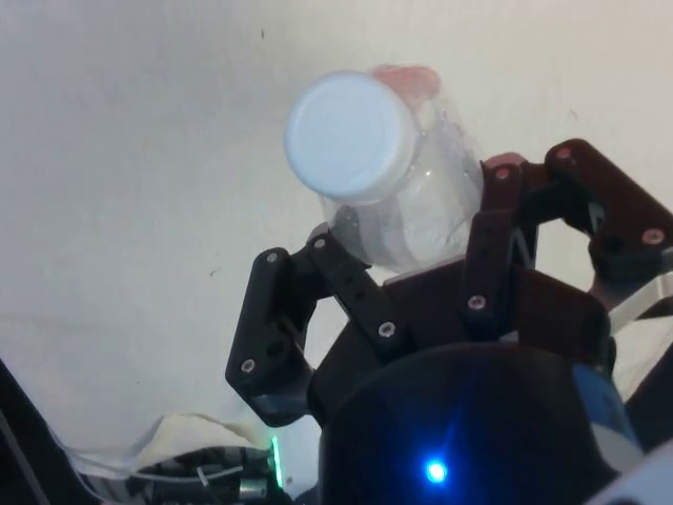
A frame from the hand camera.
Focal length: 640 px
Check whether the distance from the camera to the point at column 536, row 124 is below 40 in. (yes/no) Yes
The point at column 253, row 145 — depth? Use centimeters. Approximately 49.2 cm
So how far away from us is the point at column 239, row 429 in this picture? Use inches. Approximately 32.0 in
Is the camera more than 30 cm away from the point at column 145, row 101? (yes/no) Yes
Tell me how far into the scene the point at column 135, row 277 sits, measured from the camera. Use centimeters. Approximately 59.1 cm
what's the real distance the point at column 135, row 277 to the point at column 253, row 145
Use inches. Approximately 7.4 in
